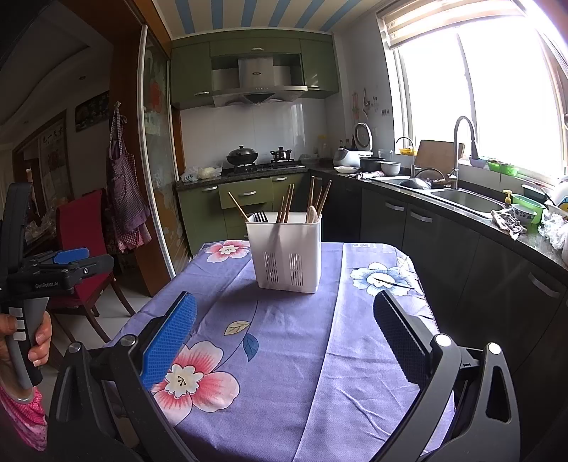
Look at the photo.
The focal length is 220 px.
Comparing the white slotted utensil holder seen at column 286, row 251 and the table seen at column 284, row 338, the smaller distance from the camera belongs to the table.
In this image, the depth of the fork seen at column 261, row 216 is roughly 46.9 cm.
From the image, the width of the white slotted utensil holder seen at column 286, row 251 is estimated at 14.3 cm.
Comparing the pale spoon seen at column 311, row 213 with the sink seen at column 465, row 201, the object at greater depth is the sink.
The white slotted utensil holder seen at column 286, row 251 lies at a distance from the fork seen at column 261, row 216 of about 9.9 cm.
